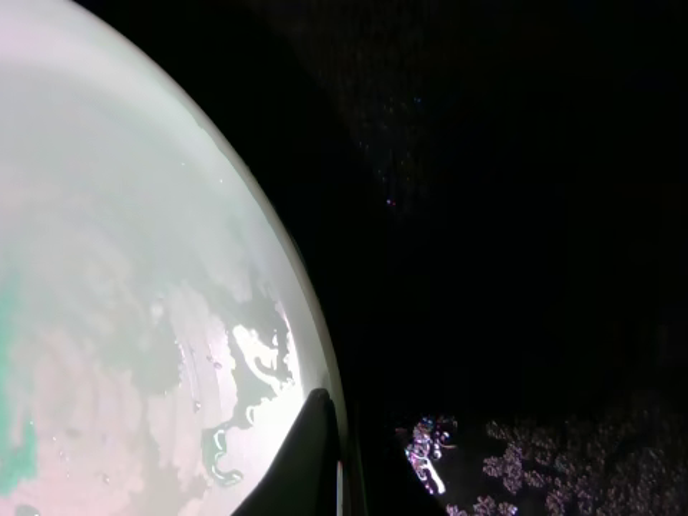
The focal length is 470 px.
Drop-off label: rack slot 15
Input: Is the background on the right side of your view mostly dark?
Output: Yes, the right side is mostly black.
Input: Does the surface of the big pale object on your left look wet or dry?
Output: It looks wet, with shiny patches and droplets on it.
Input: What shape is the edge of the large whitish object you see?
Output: Curved, like part of a circle
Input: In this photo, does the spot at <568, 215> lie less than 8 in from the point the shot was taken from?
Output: Yep.
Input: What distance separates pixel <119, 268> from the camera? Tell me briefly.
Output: That's 4.7 in.
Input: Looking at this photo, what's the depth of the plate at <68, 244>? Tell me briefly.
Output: Its depth is about 4.8 in.
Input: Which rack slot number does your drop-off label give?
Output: The label gives rack slot 15.
